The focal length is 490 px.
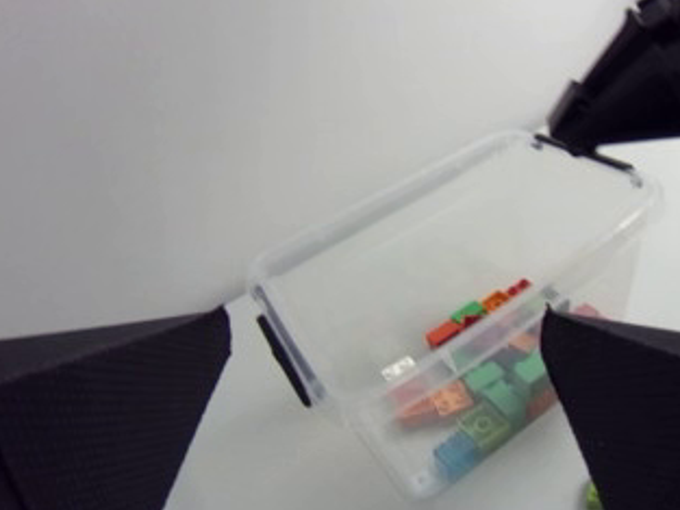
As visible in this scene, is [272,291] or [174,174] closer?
[272,291]

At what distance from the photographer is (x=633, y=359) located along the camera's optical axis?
6.7cm

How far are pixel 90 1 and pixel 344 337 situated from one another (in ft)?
1.475

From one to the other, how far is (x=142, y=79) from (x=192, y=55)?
0.066 metres

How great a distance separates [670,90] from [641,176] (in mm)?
148

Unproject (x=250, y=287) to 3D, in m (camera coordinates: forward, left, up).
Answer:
(0.369, 0.067, -0.025)

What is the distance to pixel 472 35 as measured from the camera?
685 millimetres

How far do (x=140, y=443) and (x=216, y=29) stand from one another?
55.5cm

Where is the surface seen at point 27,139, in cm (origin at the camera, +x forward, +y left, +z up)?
(47.7, 36.5, 12.0)

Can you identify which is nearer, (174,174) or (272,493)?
(272,493)

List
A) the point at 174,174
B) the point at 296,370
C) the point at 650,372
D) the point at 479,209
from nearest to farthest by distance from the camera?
1. the point at 650,372
2. the point at 296,370
3. the point at 479,209
4. the point at 174,174

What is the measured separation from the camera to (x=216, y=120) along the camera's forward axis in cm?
57.4

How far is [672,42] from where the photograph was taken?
0.202m

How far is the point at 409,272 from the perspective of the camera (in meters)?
0.442

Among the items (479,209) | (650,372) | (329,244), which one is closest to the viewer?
(650,372)

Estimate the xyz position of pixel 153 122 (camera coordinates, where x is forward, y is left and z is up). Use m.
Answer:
(0.541, 0.224, 0.151)

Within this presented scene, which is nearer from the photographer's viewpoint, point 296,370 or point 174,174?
point 296,370

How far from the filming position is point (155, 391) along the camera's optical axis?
0.247 feet

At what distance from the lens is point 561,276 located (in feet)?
0.887

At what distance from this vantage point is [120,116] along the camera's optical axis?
519 mm

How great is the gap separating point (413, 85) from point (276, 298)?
0.453 meters

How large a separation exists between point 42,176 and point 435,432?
500 mm

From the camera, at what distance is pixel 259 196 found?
0.641 m
